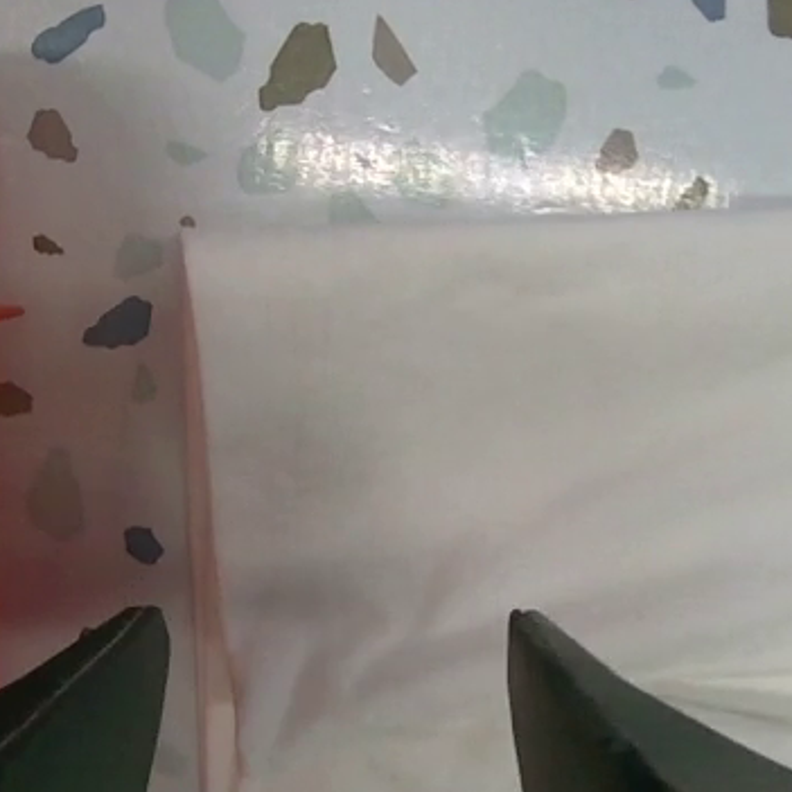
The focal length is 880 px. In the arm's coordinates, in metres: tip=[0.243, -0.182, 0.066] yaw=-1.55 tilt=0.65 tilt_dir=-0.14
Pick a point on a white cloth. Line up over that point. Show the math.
White cloth: at (766, 447)
Going straight down, the gripper lands at: (314, 538)
Offset right in the picture ≈ 0.109 m
Offset up in the picture ≈ 0.020 m
Picture right, in the arm's axes = (cos(yaw), sin(yaw)) = (cos(-1.55), sin(-1.55)) = (0.021, -1.000)
Picture up, in the arm's axes = (-sin(yaw), cos(yaw)) = (1.000, 0.021)
Move = offset right · picture right + offset up · picture up = 0.109 · (0.021, -1.000) + 0.020 · (1.000, 0.021) = (0.022, -0.109) m
Target = tip + move = (0.243, -0.182) + (0.022, -0.109) = (0.265, -0.291) m
Distance to move = √(0.022² + (-0.109)²) = 0.111 m
Lined up before moving (within 0.02 m)? 0.111 ≥ 0.02, so no
